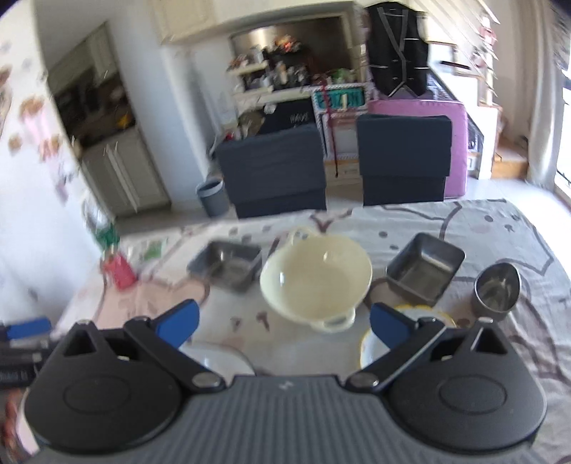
Estimate depth: the spot at (371, 348). Answer in centimetres. 32.8 cm
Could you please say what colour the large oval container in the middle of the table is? Pale cream-yellow
How far into the scene is point (82, 344), counting from the camera? Answer in centimetres. 6.6 cm
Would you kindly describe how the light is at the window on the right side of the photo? Very bright, overexposed
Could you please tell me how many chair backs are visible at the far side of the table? There are two chair backs.
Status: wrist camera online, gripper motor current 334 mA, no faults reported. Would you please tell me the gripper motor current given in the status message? 334 mA
